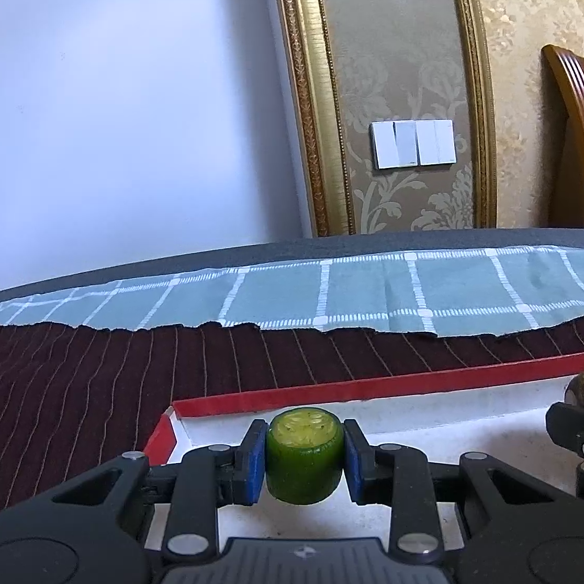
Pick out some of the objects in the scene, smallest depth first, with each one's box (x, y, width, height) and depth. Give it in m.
- white light switch: [394, 120, 25, 47]; 0.642 m
- white light switch: [371, 121, 29, 48]; 0.649 m
- white light switch: [434, 120, 22, 44]; 0.659 m
- white light switch: [415, 120, 25, 45]; 0.660 m

